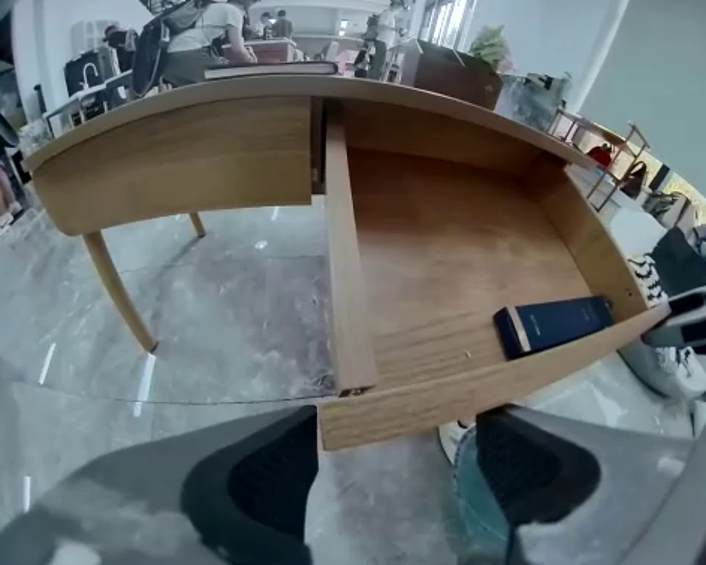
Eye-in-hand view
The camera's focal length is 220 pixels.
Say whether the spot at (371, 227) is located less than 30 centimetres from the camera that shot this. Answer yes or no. Yes.
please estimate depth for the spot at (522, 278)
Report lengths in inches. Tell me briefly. The range from the camera to the spot at (522, 278) is 7.8 inches.
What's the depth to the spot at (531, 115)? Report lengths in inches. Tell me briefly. The estimated depth of the spot at (531, 115) from the camera is 46.6 inches.
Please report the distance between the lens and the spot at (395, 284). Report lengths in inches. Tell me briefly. Relative to the camera, the spot at (395, 284) sits at a depth of 7.0 inches.
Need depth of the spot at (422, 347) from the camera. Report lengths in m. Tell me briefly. In camera coordinates, the spot at (422, 347) has a depth of 0.151 metres.
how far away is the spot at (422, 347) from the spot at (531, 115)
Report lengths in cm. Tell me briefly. Measured in 3D, the distance from the spot at (531, 115) to the spot at (422, 347) is 213.6 centimetres.
